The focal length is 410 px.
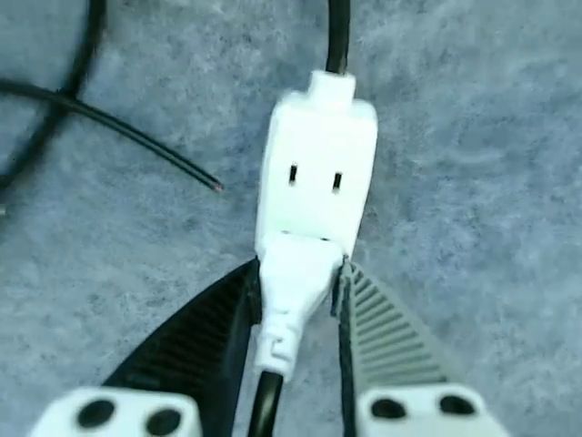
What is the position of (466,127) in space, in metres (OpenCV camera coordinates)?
(0.053, -0.027, 0.125)

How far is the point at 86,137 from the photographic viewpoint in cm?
13.0

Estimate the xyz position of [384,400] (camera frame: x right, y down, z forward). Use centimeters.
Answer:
(1.8, 3.4, 7.8)

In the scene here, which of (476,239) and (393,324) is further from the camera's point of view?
(476,239)

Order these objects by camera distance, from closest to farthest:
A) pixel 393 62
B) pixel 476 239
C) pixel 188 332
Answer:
pixel 188 332 → pixel 393 62 → pixel 476 239

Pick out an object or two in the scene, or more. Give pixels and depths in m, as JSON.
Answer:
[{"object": "white socket block", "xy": [314, 173], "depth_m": 0.119}, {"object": "grey carpet", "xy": [473, 182], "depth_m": 0.132}, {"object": "white plug", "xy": [294, 305], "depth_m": 0.118}]

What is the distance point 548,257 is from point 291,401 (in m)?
0.117

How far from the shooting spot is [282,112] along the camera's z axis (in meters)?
0.115

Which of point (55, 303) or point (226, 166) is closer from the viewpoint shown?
point (226, 166)

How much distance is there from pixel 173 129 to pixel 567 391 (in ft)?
0.612

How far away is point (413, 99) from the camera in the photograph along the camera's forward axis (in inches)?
4.81

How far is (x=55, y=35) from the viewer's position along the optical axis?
0.118 meters

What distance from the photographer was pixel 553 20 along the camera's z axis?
112mm

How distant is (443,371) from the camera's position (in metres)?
0.084

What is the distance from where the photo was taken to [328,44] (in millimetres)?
115

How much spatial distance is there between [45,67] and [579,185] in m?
0.168

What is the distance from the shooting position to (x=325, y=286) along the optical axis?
0.122 meters

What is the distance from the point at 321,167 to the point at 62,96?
0.080 metres
